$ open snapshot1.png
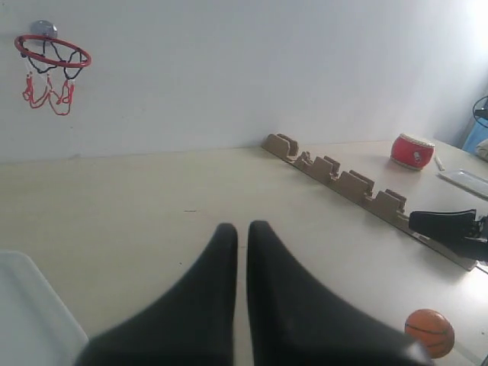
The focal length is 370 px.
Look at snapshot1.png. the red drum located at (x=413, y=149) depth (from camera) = 1.33 m
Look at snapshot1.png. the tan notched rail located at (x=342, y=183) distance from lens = 0.94 m
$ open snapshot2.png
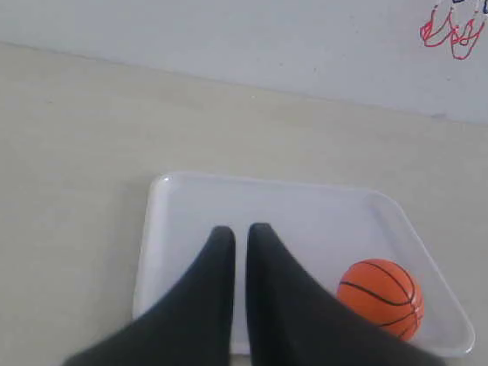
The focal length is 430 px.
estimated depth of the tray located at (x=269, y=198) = 0.44 m
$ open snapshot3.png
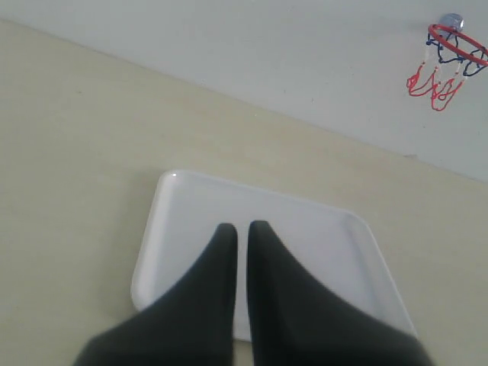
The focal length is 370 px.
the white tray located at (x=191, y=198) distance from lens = 0.41 m
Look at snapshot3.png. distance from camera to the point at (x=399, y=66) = 0.62 m
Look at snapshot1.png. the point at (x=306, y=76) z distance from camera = 1.10 m
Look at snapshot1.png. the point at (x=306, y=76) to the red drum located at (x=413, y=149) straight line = 0.52 m
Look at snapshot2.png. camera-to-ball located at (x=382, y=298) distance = 0.29 m
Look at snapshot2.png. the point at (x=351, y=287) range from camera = 0.31 m
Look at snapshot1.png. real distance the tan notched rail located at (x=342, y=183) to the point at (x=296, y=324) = 0.91 m
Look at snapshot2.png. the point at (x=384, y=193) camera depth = 0.49 m
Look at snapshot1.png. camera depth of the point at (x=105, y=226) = 0.57 m
